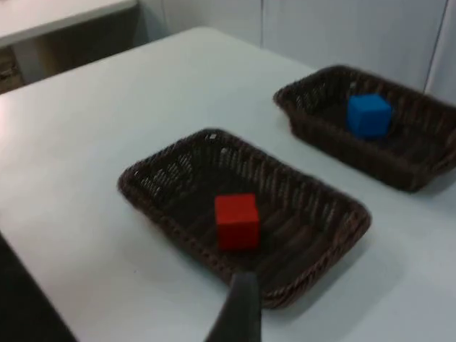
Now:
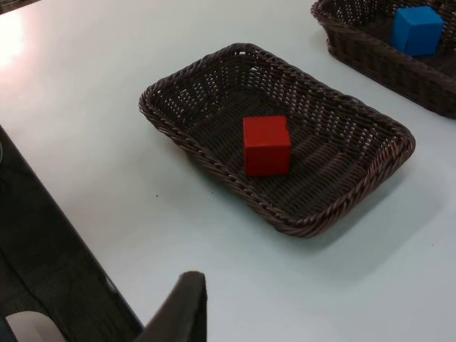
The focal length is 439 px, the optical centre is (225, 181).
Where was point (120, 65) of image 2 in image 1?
[99, 147]
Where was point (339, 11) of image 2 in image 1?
[298, 99]
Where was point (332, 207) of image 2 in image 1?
[300, 280]
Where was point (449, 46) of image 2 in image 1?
[398, 127]
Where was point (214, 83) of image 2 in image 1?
[188, 163]
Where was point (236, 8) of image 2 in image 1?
[207, 94]
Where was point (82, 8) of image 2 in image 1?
[63, 94]
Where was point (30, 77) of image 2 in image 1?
[12, 160]
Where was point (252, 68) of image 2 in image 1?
[222, 150]
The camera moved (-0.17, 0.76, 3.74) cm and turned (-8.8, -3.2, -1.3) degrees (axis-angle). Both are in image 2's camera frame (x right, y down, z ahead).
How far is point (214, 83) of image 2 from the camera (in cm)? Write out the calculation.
Match in image 1: (188, 163)
Lens distortion: small
Without the rotation = (188, 163) rotated by (8.8, 3.2, 1.3) degrees = (213, 94)
Parallax in y = 94 - 83 = 11 px
Pixels from centre = 94 - 181 = -87 px
Depth = (focal length · move down - pixels from centre · move ahead) / parallax = (439 · 0.76 - (-87) · 3.74) / 11 = (333.64 - (-325.38)) / 11 = 659.02 / 11 = 59.9 cm
